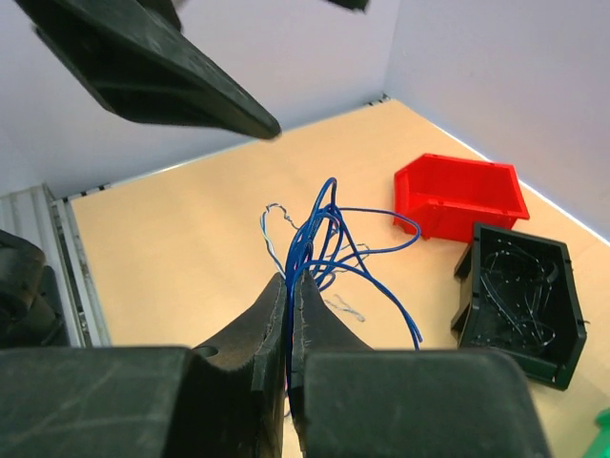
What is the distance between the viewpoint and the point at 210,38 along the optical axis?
0.610m

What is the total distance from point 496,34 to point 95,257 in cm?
71.8

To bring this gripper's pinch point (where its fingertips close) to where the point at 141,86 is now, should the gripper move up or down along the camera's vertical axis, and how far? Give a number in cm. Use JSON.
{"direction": "up", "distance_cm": 8.1}

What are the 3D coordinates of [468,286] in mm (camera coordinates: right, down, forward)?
(201, 68, 467)

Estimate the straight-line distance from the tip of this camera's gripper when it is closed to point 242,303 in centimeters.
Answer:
35.6

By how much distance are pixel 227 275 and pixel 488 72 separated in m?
0.564

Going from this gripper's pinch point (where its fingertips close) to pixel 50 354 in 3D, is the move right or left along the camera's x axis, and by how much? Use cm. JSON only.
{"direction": "left", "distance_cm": 1.8}

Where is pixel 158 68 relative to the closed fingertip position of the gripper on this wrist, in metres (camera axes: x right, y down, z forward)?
(-0.055, -0.085, 0.002)

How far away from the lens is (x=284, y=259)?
1.765 feet

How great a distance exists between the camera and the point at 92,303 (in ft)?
1.605

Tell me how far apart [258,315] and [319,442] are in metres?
0.070

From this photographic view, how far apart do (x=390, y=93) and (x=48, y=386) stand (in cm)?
95.1

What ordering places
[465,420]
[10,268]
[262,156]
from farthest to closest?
1. [262,156]
2. [10,268]
3. [465,420]

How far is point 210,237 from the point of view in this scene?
56.5 cm

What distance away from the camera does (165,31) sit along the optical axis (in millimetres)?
137

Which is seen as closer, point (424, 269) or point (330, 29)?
point (424, 269)

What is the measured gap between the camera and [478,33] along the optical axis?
640 mm

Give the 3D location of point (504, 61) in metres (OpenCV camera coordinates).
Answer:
(0.330, -0.284, 0.623)

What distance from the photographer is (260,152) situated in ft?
2.334

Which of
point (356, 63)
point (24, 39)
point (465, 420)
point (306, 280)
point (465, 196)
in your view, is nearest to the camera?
point (465, 420)

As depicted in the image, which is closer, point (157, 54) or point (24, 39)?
point (157, 54)

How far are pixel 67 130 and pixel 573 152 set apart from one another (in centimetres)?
80.3

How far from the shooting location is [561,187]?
24.68 inches

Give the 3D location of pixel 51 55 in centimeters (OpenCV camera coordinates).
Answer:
(-35.5, -24.4, 51.7)

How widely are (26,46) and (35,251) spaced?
0.299 metres

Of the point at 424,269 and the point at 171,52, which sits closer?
the point at 171,52

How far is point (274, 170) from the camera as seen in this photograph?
0.676 meters
